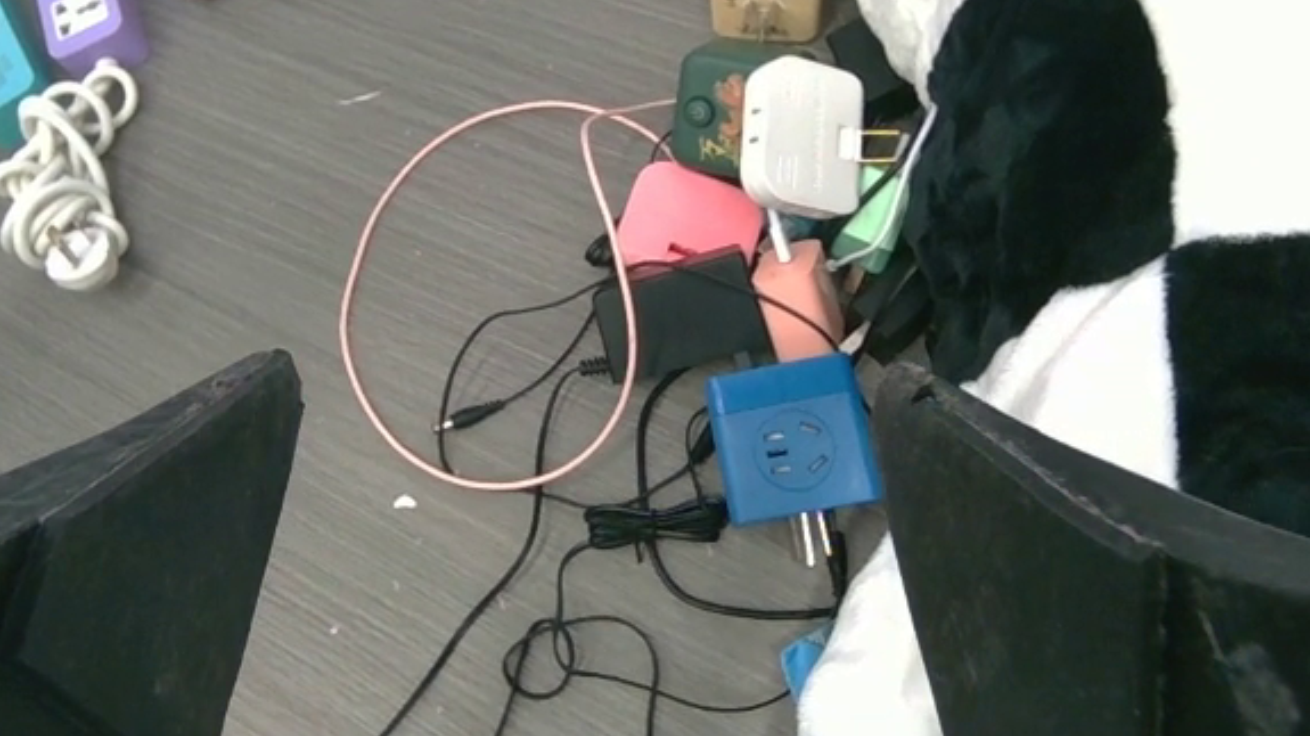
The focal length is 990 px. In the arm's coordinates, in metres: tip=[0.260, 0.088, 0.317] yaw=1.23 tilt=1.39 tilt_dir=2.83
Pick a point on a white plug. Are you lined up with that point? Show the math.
White plug: at (803, 135)
Going straight down, the gripper lands at: (699, 654)
Gap right in the picture ≈ 0.059 m
Gap up in the picture ≈ 0.195 m
Picture right, in the arm's axes = (cos(yaw), sin(yaw)) = (cos(1.23), sin(1.23)) = (0.334, 0.942)
Picture up, in the arm's axes = (-sin(yaw), cos(yaw)) = (-0.942, 0.334)
Move = gap right × picture right + gap up × picture up = 0.059 × (0.334, 0.942) + 0.195 × (-0.942, 0.334) = (-0.164, 0.121) m
New position = tip + move = (0.260, 0.088) + (-0.164, 0.121) = (0.096, 0.209) m
Distance to move = √((-0.164)² + 0.121²) = 0.204 m
Lined up (within 0.02 m)? 0.204 ≥ 0.02, so no
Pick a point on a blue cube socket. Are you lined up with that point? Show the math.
Blue cube socket: at (793, 436)
Going straight down, the gripper lands at: (699, 654)
Gap right in the picture ≈ 0.044 m
Gap up in the picture ≈ 0.070 m
Picture right, in the arm's axes = (cos(yaw), sin(yaw)) = (cos(1.23), sin(1.23)) = (0.334, 0.942)
Picture up, in the arm's axes = (-sin(yaw), cos(yaw)) = (-0.942, 0.334)
Move = gap right × picture right + gap up × picture up = 0.044 × (0.334, 0.942) + 0.070 × (-0.942, 0.334) = (-0.051, 0.065) m
New position = tip + move = (0.260, 0.088) + (-0.051, 0.065) = (0.209, 0.153) m
Distance to move = √((-0.051)² + 0.065²) = 0.083 m
Lined up (within 0.02 m)? 0.083 ≥ 0.02, so no
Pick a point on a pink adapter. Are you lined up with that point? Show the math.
Pink adapter: at (691, 213)
Going straight down, the gripper lands at: (699, 654)
Gap right in the picture ≈ 0.009 m
Gap up in the picture ≈ 0.194 m
Picture right, in the arm's axes = (cos(yaw), sin(yaw)) = (cos(1.23), sin(1.23)) = (0.334, 0.942)
Picture up, in the arm's axes = (-sin(yaw), cos(yaw)) = (-0.942, 0.334)
Move = gap right × picture right + gap up × picture up = 0.009 × (0.334, 0.942) + 0.194 × (-0.942, 0.334) = (-0.180, 0.073) m
New position = tip + move = (0.260, 0.088) + (-0.180, 0.073) = (0.080, 0.161) m
Distance to move = √((-0.180)² + 0.073²) = 0.194 m
Lined up (within 0.02 m)? 0.194 ≥ 0.02, so no
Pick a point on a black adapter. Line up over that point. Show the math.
Black adapter: at (696, 311)
Going straight down, the gripper lands at: (699, 654)
Gap right in the picture ≈ 0.008 m
Gap up in the picture ≈ 0.136 m
Picture right, in the arm's axes = (cos(yaw), sin(yaw)) = (cos(1.23), sin(1.23)) = (0.334, 0.942)
Picture up, in the arm's axes = (-sin(yaw), cos(yaw)) = (-0.942, 0.334)
Move = gap right × picture right + gap up × picture up = 0.008 × (0.334, 0.942) + 0.136 × (-0.942, 0.334) = (-0.125, 0.053) m
New position = tip + move = (0.260, 0.088) + (-0.125, 0.053) = (0.135, 0.141) m
Distance to move = √((-0.125)² + 0.053²) = 0.136 m
Lined up before moving (within 0.02 m)? 0.136 ≥ 0.02, so no
